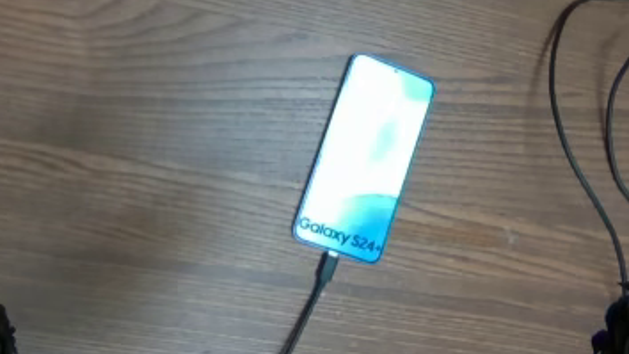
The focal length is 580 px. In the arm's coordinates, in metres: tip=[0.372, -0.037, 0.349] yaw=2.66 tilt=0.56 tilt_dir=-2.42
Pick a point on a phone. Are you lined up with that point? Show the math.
Phone: pixel (365, 159)
Where the gripper would land: (185, 202)
Offset right in the picture ≈ 0.140 m
Offset up in the picture ≈ 0.035 m
Picture right, in the arm's axes = (cos(yaw), sin(yaw)) = (cos(2.66), sin(2.66)) = (-0.886, 0.463)
Picture up, in the arm's axes = (-sin(yaw), cos(yaw)) = (-0.463, -0.886)
Move = offset right × picture right + offset up × picture up = 0.140 × (-0.886, 0.463) + 0.035 × (-0.463, -0.886) = (-0.140, 0.034) m
Goal = tip + move = (0.372, -0.037) + (-0.140, 0.034) = (0.232, -0.003) m
Length of the move = √((-0.140)² + 0.034²) = 0.144 m
Lined up (within 0.02 m)? 0.144 ≥ 0.02, so no
